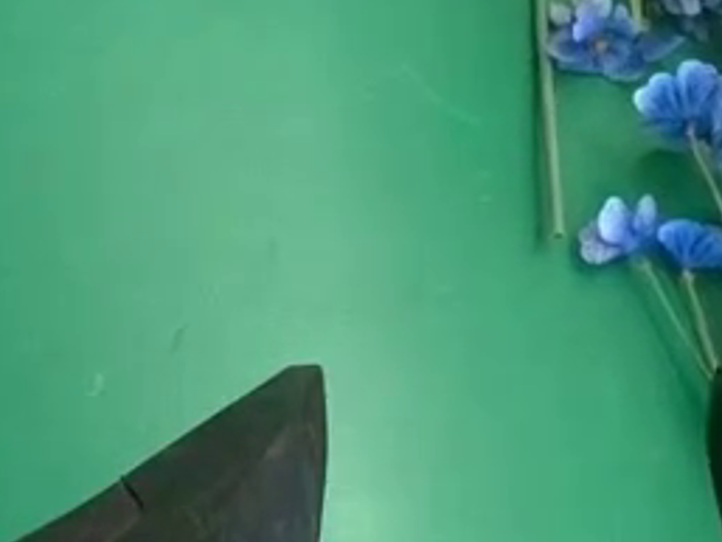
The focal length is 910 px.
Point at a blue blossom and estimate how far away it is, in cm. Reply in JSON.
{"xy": [622, 231], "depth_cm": 31.2}
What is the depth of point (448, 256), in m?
0.299
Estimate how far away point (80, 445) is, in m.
0.238
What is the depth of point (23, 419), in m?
0.236
